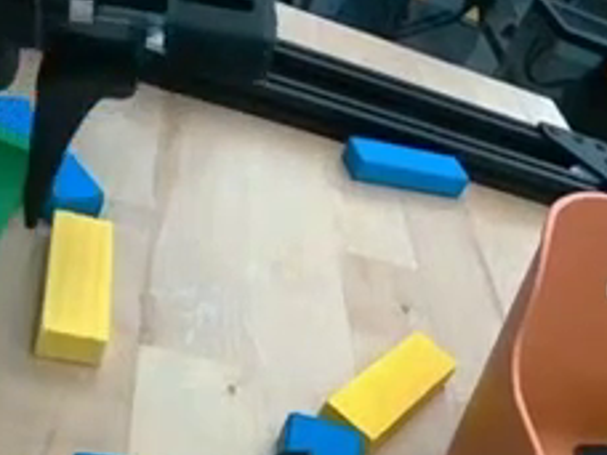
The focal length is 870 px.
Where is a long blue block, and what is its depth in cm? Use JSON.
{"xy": [382, 163], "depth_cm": 49.3}
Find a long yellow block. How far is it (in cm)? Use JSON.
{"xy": [73, 331], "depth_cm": 30.8}
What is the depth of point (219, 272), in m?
0.389
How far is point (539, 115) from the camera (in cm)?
66.6
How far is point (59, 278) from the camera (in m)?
0.324
